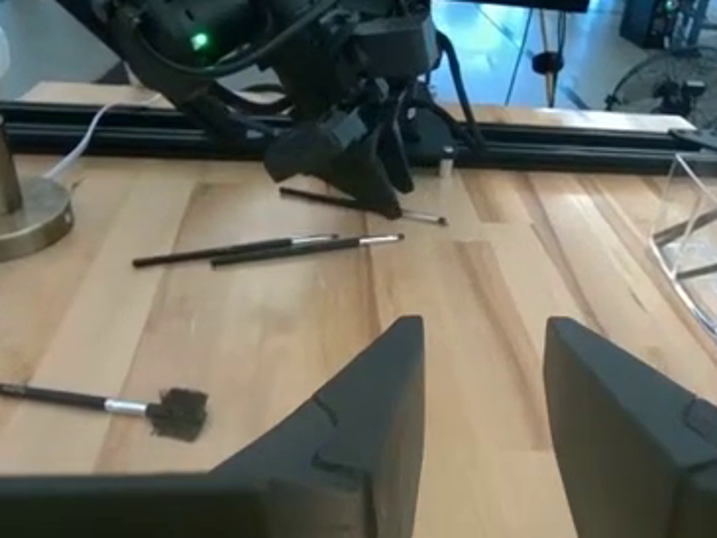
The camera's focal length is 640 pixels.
Compared with the fingertips, the brush handle seen at (75, 399) sits off to the side by 19 centimetres to the left.
To line up with the makeup brush seen at (175, 417), the gripper must shift left.
Measured in the wrist cam image, the brush handle seen at (75, 399)'s vertical distance from the end effector's aim line is 13 centimetres down.
To be level with the brush handle seen at (75, 399), the gripper must still advance 17 centimetres.
The gripper, to aim squarely at the makeup brush seen at (175, 417), must move in the image down.
The makeup brush seen at (175, 417) lies ahead of the gripper tips, along the gripper axis, by 16 centimetres.
